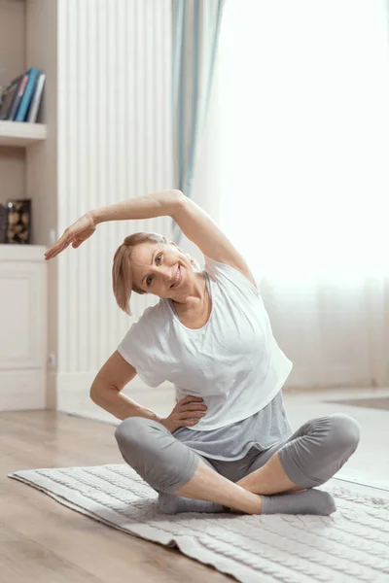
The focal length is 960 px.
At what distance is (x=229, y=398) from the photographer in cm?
203

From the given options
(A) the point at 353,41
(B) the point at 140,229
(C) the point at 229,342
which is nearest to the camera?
(C) the point at 229,342

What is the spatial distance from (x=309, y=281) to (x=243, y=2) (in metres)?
1.50

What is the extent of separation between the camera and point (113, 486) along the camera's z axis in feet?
7.80

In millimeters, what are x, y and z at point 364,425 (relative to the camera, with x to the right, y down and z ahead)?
(633, 499, 3572)

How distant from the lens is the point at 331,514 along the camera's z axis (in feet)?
6.57

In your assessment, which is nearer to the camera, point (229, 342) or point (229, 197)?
point (229, 342)

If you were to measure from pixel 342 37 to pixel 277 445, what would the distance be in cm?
375

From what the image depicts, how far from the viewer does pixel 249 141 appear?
16.3 feet

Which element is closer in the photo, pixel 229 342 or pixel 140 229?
pixel 229 342

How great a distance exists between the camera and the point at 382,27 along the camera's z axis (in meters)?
5.39

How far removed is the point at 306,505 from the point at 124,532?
379 mm

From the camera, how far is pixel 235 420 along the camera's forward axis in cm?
202

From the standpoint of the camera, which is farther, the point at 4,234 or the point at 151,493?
the point at 4,234

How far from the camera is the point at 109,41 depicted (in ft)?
14.3

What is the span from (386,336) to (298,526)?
11.9 feet

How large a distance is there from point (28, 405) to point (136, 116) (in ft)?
4.62

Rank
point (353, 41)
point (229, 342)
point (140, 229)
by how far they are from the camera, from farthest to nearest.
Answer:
point (353, 41)
point (140, 229)
point (229, 342)

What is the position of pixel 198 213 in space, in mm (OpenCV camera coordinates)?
(10, -171, 2092)

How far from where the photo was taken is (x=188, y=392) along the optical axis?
2082 millimetres

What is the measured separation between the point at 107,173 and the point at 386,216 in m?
1.81

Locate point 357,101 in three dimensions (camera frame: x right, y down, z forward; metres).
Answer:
(0.90, -1.06, 5.32)

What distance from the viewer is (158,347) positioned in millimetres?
2043
